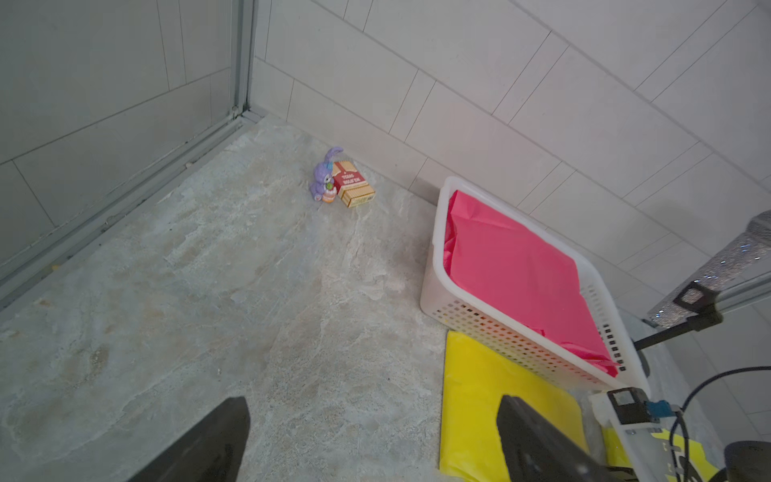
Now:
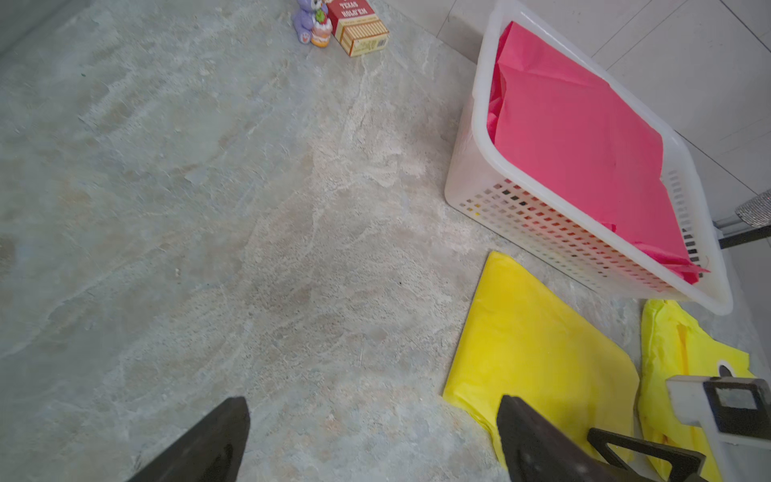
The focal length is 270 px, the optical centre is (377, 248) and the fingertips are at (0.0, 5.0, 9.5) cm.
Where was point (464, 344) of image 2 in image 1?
[446, 418]
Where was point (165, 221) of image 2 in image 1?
[214, 331]
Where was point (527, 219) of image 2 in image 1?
[482, 325]
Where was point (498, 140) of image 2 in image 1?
[453, 270]
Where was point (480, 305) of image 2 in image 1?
[451, 380]
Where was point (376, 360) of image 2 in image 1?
[370, 448]
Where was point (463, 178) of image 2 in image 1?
[432, 294]
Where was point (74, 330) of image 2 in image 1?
[139, 420]
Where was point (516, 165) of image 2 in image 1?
[466, 289]
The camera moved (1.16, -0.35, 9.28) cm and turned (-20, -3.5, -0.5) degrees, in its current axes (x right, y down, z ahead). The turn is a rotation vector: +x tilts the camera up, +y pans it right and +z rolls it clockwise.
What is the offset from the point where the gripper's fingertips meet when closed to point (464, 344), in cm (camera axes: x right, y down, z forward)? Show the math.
In image 1: (446, 418)
Lens distortion: small, but non-square pixels can throw off triangulation
Depth ≈ 26.6 cm
Right of the camera ≈ 8.6 cm
Down from the camera ≈ 8.9 cm
Offset = (right, down, depth) − fingertips = (8.6, 8.9, 26.6) − (0.0, 5.0, 9.5) = (8.6, 3.9, 17.1) cm
Would the fingertips close on that exact spot? no
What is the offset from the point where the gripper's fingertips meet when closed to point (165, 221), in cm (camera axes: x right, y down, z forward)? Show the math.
In image 1: (214, 331)
Lens distortion: small
With the camera's turn undone = (214, 331) rotated by (20, 3.5, 0.5) degrees = (242, 232)
Parallax in x = 242 − 165 = 77 px
Pixels from centre = 242 − 377 = -135 px
Depth = (focal length × move right − pixels from centre × move ahead) / parallax = (270 × 1.16 − (-135) × 9.28) / 77 = (313.2 − (-1252.8)) / 77 = 1566 / 77 = 20.3 cm
Right of the camera = (x − centre x) × depth / focal length = (165 − 377) × 20.3 / 270 = -15.9 cm
Down from the camera = (y − centre y) × depth / focal length = (221 − 248) × 20.3 / 270 = -2.0 cm
Offset = (right, down, depth) − fingertips = (-15.9, -2.0, 20.3) − (0.0, 5.0, 9.5) = (-15.9, -7.0, 10.8) cm
Would the fingertips close on that exact spot? no
